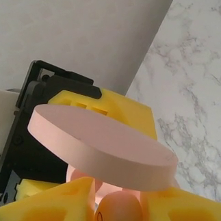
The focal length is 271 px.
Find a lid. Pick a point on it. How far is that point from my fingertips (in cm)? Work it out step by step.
Where the fingertips would meet: at (118, 190), depth ≈ 9.3 cm
Lid: at (103, 147), depth ≈ 7.6 cm
Ahead = object depth - fingertip depth = 7.6 - 9.3 = -1.7 cm
Right of the fingertips ≈ -0.4 cm
Down from the fingertips ≈ -1.9 cm
Distance = sqrt(ahead^2 + right^2 + down^2) = sqrt((-1.7)^2 + (-0.4)^2 + (-1.9)^2) = 2.6 cm
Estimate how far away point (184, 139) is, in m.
0.524
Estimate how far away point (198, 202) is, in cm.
7.2
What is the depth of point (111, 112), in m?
0.129
